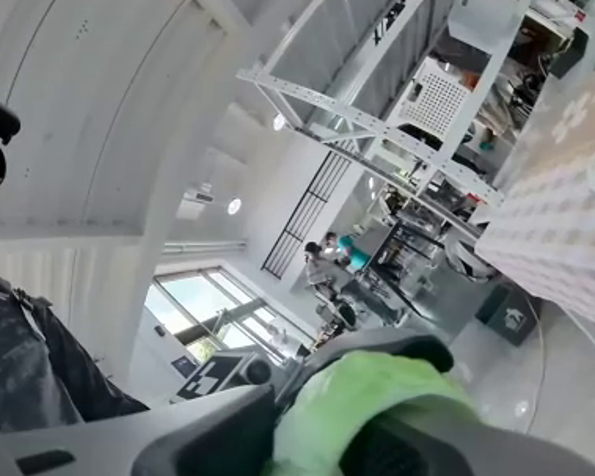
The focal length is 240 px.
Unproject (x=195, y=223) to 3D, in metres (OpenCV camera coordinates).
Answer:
(-2.660, -0.410, 5.979)

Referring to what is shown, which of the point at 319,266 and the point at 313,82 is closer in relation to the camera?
the point at 313,82

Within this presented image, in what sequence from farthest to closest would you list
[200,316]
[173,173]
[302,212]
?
[302,212] → [200,316] → [173,173]

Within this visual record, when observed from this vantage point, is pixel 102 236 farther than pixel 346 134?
Yes

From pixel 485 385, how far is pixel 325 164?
6.353m

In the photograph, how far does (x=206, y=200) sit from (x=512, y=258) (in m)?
5.864

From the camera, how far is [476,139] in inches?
148.94

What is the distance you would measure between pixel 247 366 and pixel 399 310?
9.712ft

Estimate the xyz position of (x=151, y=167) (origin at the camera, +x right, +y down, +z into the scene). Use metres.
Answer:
(-1.227, -0.624, 1.833)

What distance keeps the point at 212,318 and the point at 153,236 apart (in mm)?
3352

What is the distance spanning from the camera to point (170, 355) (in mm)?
3012

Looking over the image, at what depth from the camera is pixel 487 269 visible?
46.63 inches

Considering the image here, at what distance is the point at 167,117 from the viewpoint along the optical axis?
171.1cm

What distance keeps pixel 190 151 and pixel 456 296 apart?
2407mm

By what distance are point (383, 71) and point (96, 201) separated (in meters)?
2.073

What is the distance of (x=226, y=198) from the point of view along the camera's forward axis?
661.2 cm

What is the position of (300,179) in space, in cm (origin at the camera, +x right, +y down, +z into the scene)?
(8.7, -168.8, 685.8)

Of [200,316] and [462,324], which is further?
[200,316]

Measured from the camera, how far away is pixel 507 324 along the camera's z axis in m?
0.963

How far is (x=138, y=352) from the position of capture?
2.770m

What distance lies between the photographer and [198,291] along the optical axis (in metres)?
5.503

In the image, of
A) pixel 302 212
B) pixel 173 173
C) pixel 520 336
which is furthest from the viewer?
pixel 302 212

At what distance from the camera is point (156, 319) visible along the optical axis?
3478 millimetres
